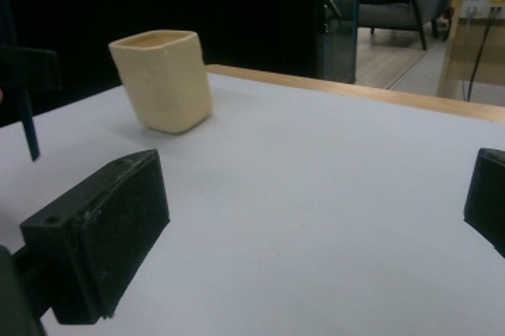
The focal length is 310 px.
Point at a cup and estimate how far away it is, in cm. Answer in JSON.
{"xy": [157, 55], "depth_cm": 33.2}
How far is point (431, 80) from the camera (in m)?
2.375
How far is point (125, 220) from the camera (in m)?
0.069
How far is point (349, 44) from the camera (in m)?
1.983
